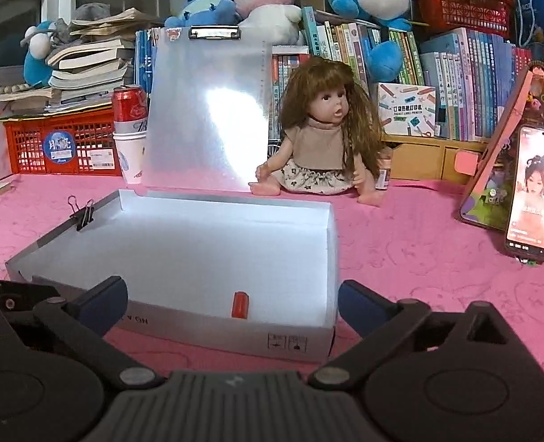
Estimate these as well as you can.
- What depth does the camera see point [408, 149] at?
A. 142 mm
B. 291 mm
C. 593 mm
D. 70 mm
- C
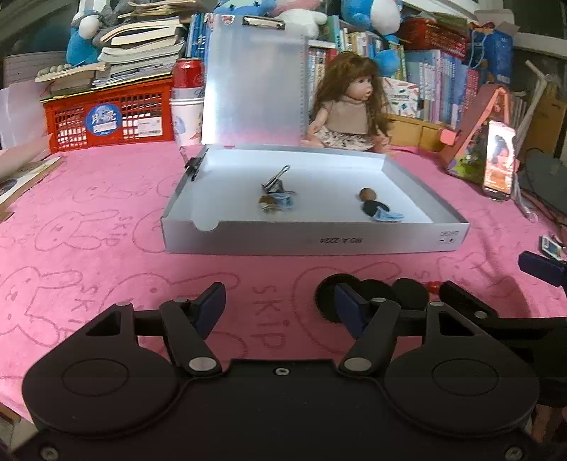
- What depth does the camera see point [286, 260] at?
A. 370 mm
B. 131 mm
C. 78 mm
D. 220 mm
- D
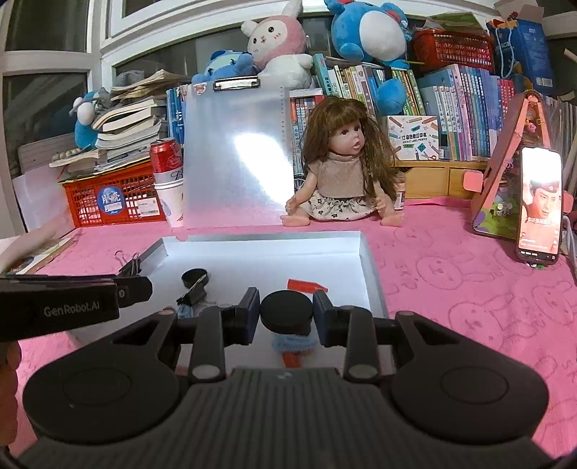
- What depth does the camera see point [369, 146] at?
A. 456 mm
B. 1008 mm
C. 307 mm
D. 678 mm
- A
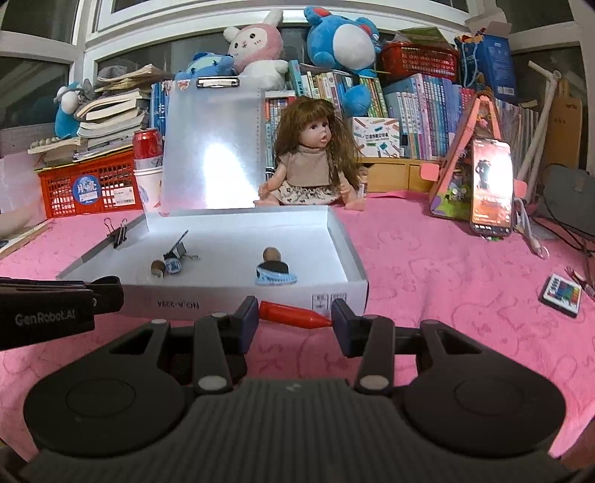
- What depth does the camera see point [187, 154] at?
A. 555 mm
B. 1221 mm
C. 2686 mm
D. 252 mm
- A
